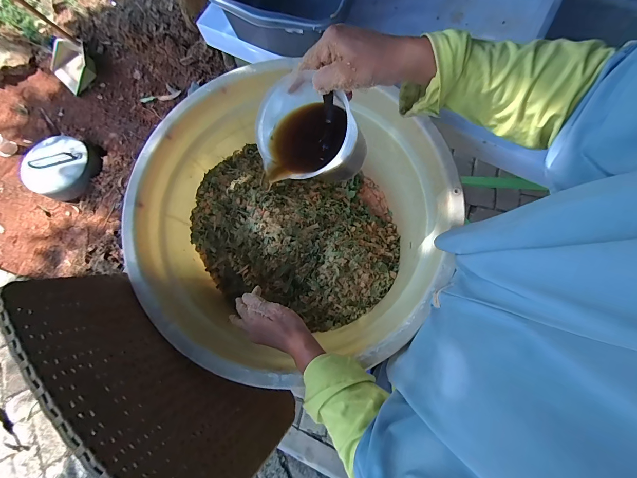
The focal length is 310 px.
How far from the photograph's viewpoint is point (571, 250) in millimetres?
214

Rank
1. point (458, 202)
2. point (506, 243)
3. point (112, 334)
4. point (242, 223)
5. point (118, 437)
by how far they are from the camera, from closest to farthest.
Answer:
point (506, 243) < point (118, 437) < point (112, 334) < point (458, 202) < point (242, 223)

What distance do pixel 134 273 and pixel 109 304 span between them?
0.066 m

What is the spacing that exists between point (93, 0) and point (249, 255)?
6.302 ft

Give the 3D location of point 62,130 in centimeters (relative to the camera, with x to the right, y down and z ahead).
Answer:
(-133.1, -56.5, 160.0)

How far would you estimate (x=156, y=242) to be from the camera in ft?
1.785

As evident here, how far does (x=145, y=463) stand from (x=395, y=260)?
511 mm

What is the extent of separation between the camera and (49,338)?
339 mm

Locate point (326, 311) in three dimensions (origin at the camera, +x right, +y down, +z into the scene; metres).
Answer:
(0.016, 0.149, 0.637)

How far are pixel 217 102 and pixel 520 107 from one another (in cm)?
47.9

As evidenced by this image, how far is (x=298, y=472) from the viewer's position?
3.859ft

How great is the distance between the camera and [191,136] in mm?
570

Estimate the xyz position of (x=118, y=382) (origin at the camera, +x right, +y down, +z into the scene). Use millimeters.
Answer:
(-236, 170, 364)

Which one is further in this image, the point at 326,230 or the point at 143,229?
the point at 326,230

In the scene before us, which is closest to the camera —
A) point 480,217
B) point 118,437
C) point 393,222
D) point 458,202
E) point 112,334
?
point 118,437

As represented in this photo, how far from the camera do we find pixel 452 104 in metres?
0.332

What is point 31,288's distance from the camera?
14.20 inches

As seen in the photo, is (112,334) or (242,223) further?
(242,223)

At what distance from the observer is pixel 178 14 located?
4.664 feet

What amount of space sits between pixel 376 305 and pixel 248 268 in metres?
0.270

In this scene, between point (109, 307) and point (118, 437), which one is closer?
point (118, 437)

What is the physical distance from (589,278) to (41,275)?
1.848 m

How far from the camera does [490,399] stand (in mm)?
226
